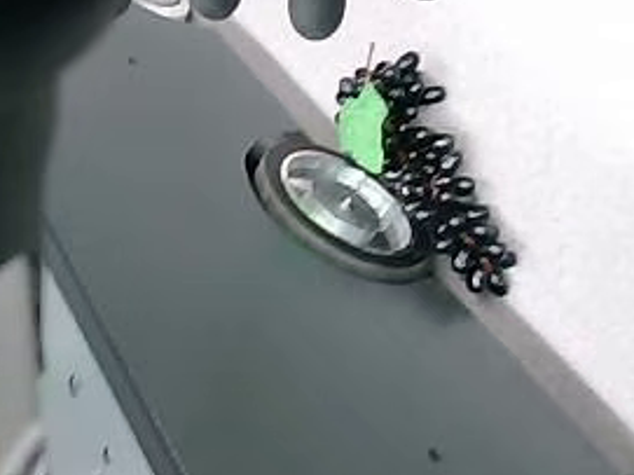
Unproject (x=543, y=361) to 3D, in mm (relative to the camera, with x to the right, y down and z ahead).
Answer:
(205, 112, 728)

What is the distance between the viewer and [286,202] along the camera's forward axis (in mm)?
663

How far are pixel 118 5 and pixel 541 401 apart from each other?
2.046 feet

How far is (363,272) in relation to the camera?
64.4cm

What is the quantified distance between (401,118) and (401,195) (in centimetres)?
8.0

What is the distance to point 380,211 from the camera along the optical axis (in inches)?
30.42

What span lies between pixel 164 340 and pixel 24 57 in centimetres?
39.8

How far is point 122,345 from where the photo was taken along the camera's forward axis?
1.367ft

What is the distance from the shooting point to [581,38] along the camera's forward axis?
680 mm

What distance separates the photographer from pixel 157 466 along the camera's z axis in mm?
367

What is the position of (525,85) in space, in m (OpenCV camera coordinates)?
(0.195, -0.146, 0.721)

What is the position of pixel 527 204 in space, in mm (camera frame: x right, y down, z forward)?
(196, -33, 730)

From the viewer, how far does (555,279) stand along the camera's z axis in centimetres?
71.9

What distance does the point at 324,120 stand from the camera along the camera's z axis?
0.907 meters

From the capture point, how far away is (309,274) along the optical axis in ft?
1.961
